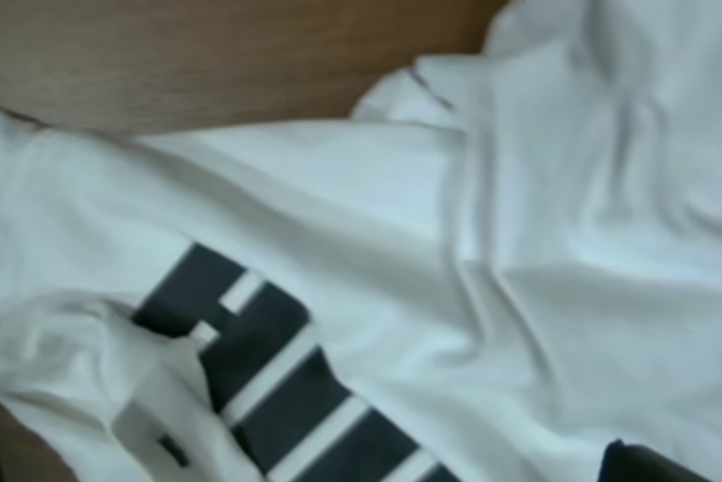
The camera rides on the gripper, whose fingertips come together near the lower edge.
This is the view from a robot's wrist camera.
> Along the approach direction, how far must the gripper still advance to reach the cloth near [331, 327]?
The gripper's remaining advance to be level with the cloth is 0.12 m.
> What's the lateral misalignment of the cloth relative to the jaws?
The left-right offset of the cloth with respect to the end effector is 0.01 m to the right.
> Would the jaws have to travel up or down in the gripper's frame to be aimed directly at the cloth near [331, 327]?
For pointing at the cloth near [331, 327], the required vertical shift in the end effector's frame is down.
